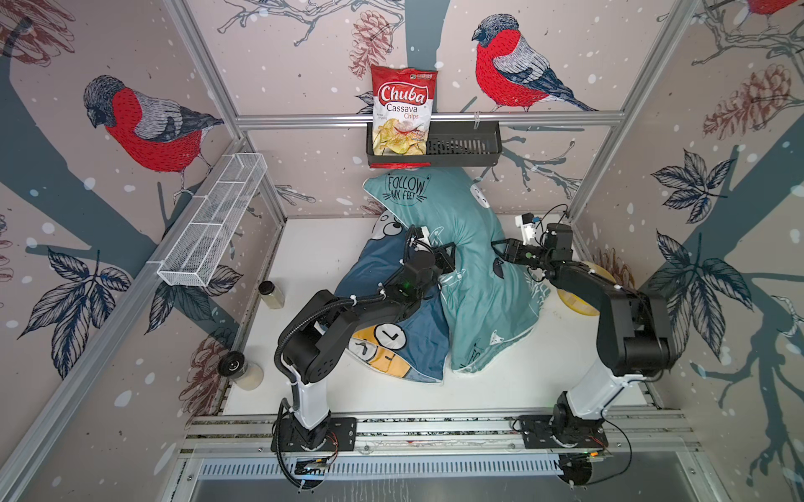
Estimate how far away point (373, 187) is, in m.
0.899
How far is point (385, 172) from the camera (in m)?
0.914
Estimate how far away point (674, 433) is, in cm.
76.1
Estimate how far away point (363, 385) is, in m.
0.851
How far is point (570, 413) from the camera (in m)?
0.649
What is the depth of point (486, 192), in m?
1.211
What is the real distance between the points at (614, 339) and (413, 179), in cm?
60.9
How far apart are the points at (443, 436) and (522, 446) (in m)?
0.189
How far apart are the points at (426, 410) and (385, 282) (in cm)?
36.4
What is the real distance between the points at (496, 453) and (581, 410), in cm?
23.9
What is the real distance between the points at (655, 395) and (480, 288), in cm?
58.4
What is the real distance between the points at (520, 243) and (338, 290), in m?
0.548
